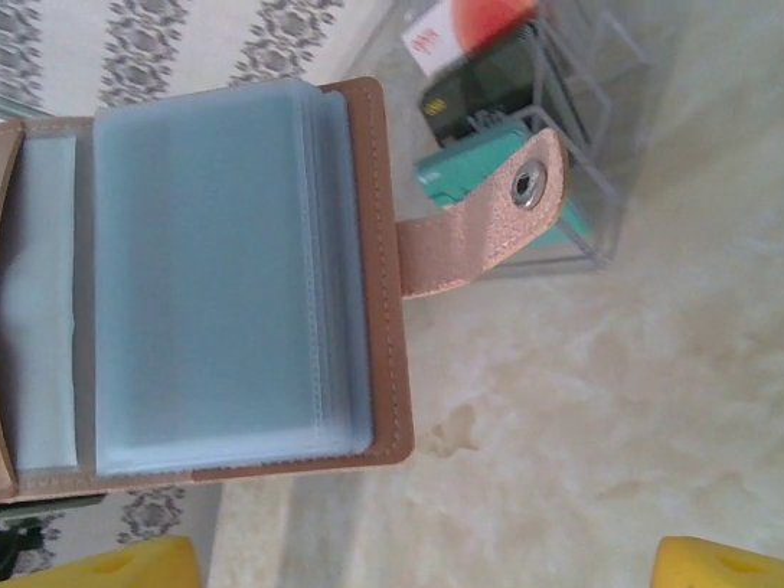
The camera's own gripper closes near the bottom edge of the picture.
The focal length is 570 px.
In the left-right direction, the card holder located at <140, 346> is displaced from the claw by 7.1 centimetres to the left.
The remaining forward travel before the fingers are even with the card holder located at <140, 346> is 5.9 centimetres.
